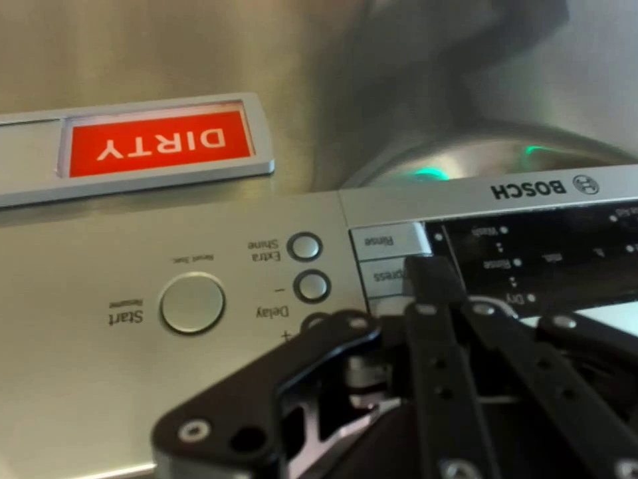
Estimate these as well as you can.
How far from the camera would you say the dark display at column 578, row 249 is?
around 8 inches
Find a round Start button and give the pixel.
column 192, row 304
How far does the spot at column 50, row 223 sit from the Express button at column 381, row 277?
around 5 inches
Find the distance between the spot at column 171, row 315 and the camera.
around 6 inches
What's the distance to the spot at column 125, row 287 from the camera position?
around 7 inches
